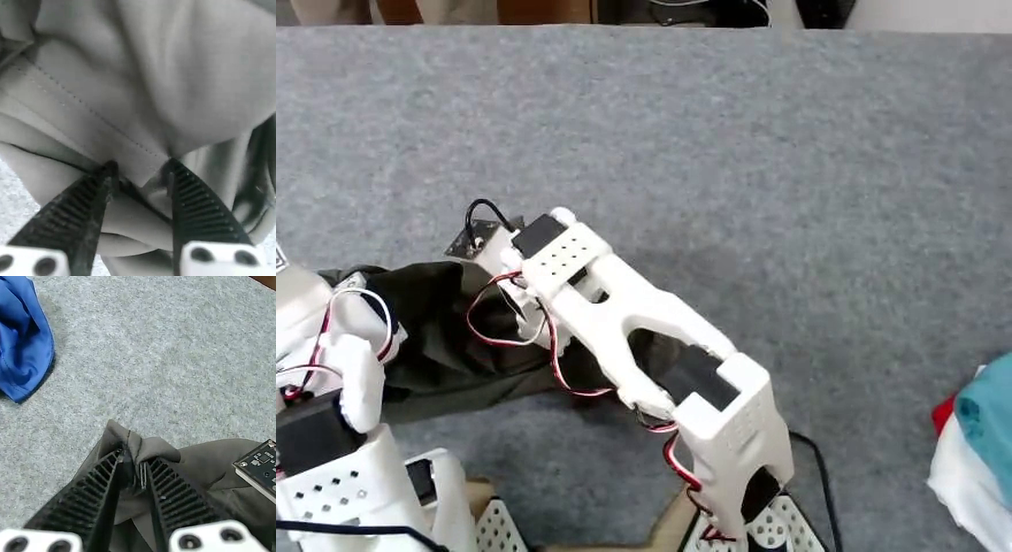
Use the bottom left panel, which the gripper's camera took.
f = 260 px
The estimated depth of the blue shirt located at x=2, y=333 from the camera is 28.8 cm.
Seen from the camera, pixel x=11, y=467 lies at a depth of 26.4 cm.
From the lens, pixel x=265, y=330 is about 36.7 cm away.
